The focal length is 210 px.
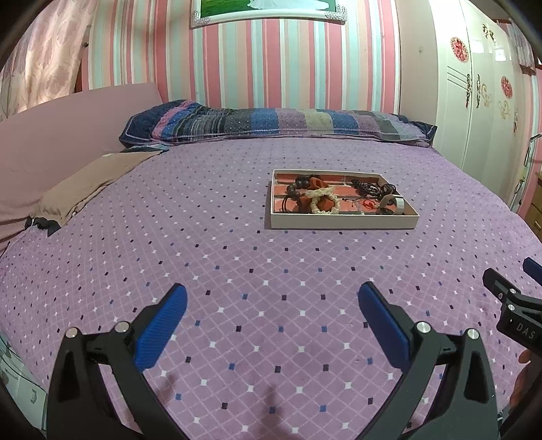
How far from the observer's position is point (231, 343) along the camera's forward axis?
212 millimetres

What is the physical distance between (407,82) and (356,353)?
6.659 ft

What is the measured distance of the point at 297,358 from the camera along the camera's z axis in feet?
0.64

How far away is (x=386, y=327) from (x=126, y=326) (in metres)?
0.11

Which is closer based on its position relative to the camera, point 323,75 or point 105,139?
point 105,139

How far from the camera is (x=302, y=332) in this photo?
0.733 feet

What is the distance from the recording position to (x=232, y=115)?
120.1cm

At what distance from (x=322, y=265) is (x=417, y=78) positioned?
71.31 inches

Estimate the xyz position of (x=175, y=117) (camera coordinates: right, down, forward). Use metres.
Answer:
(-0.669, -0.735, 1.225)

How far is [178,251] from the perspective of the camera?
344 mm

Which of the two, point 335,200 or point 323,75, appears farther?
point 323,75

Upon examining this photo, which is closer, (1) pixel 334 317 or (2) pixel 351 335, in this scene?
(2) pixel 351 335

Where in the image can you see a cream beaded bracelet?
(322,201)

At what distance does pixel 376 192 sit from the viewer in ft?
1.68

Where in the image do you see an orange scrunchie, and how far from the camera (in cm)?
(317, 183), 46.4 cm

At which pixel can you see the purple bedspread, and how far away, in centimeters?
[203, 257], 33.3 centimeters

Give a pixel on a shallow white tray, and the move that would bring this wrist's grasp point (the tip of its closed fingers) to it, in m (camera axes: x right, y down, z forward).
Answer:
(342,222), offset (0.138, -0.033, 0.258)

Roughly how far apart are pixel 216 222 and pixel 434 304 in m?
0.43

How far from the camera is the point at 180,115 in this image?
1.25 m

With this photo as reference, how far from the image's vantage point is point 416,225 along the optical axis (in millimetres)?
402

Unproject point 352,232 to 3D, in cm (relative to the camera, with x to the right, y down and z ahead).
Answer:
(16.1, 2.0, 39.0)
